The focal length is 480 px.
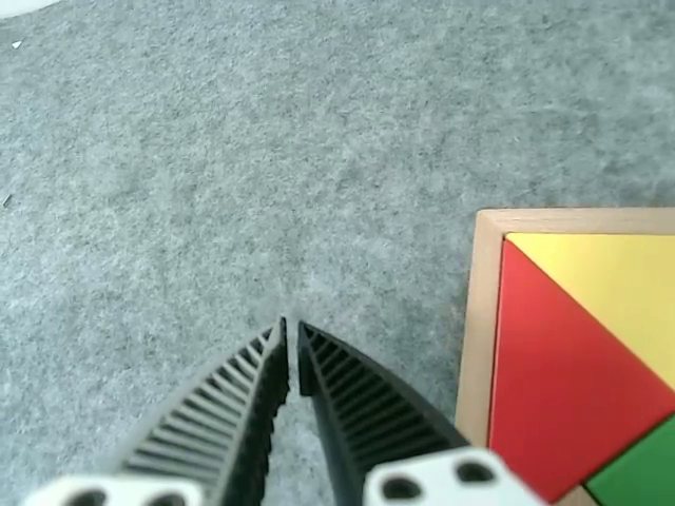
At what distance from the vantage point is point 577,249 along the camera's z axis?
0.138m

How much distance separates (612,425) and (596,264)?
0.142 feet

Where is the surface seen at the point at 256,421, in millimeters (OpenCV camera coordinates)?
(-16, 32, 92)

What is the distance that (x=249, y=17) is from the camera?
0.813 ft

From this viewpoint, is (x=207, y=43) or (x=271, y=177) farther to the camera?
(x=207, y=43)

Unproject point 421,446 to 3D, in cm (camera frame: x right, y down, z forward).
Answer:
(1.4, 3.2, 8.0)

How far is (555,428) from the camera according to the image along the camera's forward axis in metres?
0.123

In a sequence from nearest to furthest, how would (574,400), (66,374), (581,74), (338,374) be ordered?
1. (338,374)
2. (574,400)
3. (581,74)
4. (66,374)

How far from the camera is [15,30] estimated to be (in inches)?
13.40

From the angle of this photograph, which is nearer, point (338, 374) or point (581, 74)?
point (338, 374)

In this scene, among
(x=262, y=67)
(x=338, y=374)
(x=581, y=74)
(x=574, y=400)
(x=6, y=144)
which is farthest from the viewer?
(x=6, y=144)

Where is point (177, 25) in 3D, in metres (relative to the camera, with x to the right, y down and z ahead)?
(-0.090, -0.130, 0.269)

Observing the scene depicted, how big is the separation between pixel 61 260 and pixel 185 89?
104 millimetres

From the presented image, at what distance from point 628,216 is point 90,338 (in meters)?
0.204

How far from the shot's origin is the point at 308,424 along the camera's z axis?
0.515ft

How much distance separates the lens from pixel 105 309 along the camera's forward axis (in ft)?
0.671

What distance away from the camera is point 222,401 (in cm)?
9.3

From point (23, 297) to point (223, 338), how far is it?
11.7 cm

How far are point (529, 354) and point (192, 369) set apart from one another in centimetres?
11.8

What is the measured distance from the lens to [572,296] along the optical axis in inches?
5.24

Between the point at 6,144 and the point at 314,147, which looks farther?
the point at 6,144

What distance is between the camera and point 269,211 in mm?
194

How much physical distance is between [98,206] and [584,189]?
0.211m
